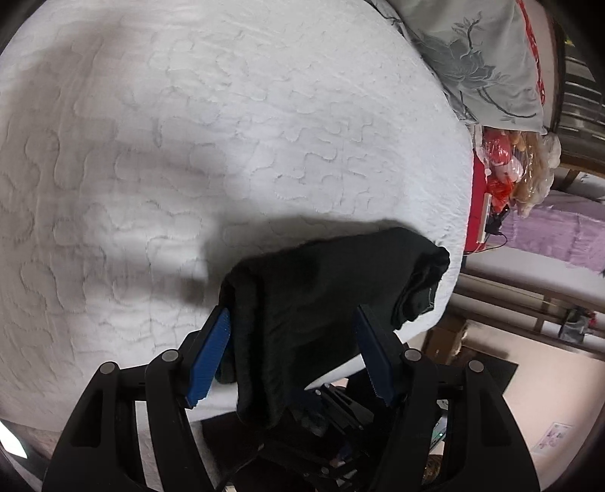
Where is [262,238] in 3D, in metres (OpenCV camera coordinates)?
(-0.017, -0.006, 0.141)

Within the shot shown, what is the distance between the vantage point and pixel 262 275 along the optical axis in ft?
0.408

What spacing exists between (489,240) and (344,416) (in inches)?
41.73

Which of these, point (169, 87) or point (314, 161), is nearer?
point (169, 87)

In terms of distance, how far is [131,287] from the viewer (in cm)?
9.7

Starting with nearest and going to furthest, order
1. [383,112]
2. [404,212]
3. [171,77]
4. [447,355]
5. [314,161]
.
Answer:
[171,77] → [314,161] → [383,112] → [404,212] → [447,355]

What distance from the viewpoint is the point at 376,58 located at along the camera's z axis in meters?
0.180

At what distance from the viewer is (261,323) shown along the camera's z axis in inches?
4.89

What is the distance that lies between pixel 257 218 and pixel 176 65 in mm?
104

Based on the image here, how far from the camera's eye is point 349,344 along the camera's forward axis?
218mm

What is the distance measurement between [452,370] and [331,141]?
0.161m

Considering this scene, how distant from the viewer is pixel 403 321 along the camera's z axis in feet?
0.976

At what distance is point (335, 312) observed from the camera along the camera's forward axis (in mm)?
183

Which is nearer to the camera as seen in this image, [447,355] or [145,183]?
[145,183]

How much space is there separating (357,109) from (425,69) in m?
0.276

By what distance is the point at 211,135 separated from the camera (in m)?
0.109

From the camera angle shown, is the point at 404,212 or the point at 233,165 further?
the point at 404,212

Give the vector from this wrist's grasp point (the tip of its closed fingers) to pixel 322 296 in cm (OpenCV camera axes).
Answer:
(2.2, -0.1, 3.4)

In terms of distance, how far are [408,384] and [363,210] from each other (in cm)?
15.9

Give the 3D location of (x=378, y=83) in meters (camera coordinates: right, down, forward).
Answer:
(0.090, -0.170, 0.185)

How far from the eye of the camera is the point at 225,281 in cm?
12.0

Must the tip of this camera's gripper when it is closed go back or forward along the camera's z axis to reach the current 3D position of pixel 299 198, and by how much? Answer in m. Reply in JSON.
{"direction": "forward", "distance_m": 0.022}

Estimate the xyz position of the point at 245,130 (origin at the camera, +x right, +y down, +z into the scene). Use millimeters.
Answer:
(-26, -68, 120)

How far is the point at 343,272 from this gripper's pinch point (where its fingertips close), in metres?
0.060

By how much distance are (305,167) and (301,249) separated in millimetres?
55

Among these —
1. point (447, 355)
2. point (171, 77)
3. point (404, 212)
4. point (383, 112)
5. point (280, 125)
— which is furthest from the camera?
point (447, 355)

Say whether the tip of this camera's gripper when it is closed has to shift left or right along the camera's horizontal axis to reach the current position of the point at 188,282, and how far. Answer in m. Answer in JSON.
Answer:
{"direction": "left", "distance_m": 0.055}
